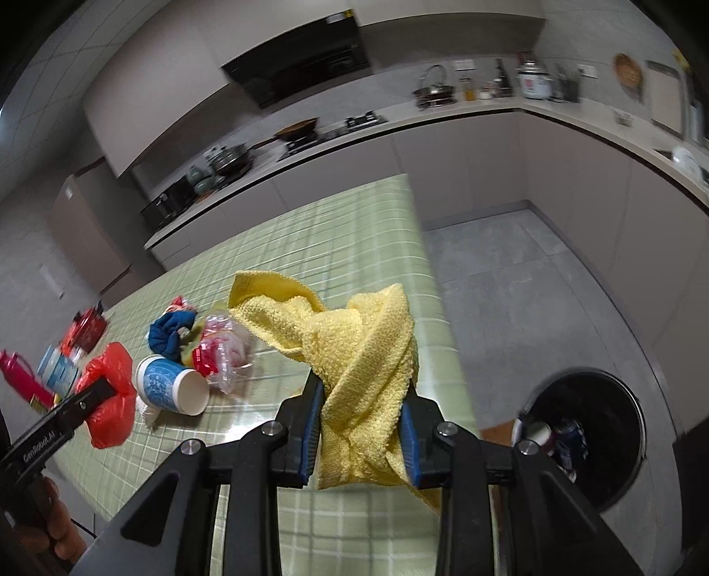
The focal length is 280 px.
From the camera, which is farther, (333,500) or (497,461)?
(333,500)

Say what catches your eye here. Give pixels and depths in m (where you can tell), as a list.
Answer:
- floor (533, 275): 1.289 m
- blue paper cup (170, 386): 0.225 m
- black bin (622, 444)

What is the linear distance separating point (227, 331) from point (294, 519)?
0.20 m

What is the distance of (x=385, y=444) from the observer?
0.290ft

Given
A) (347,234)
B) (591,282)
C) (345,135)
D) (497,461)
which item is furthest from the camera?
(345,135)

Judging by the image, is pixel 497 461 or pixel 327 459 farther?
pixel 327 459

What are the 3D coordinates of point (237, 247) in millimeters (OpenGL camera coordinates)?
(-254, 92, -554)

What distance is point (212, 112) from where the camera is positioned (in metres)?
1.66

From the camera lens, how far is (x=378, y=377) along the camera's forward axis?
10.0cm

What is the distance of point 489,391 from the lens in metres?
0.97

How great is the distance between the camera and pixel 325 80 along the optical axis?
1.56 metres

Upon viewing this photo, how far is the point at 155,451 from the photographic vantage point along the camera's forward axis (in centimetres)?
23.0

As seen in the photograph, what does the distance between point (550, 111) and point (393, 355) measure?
5.245ft

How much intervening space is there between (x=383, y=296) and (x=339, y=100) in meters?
2.12

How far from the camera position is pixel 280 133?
157.8 cm

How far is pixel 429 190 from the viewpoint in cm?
166.3

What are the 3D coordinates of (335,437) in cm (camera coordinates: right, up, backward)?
(-0.8, -5.9, -9.7)

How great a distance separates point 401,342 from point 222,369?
21.9cm
